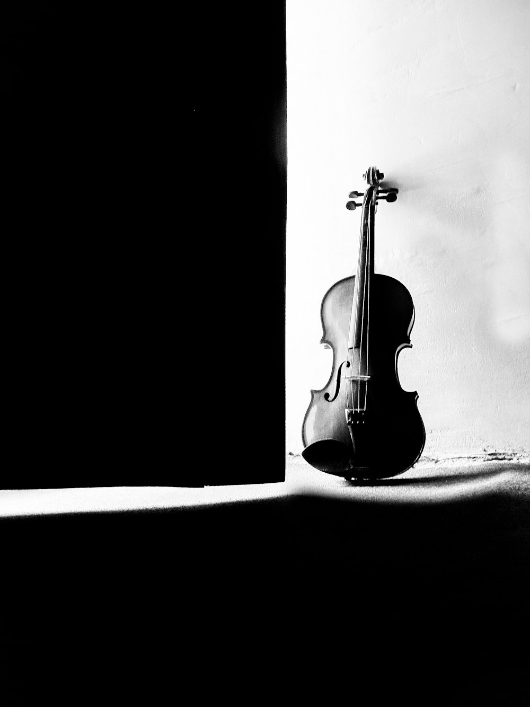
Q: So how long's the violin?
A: 0.58 meters
